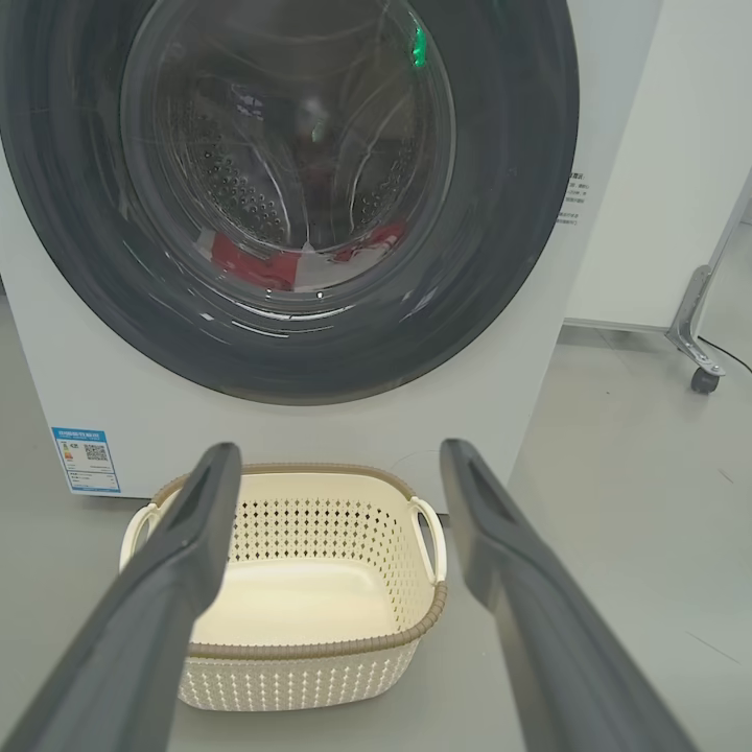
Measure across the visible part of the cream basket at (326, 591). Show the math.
True size ≈ 23.2 cm
Edges: (289, 709), (365, 468)
Apparent size = sqrt((365 - 289)^2 + (709 - 468)^2) = 253 px
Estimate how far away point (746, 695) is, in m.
0.507
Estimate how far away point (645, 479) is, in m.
0.792
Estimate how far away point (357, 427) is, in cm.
58.1
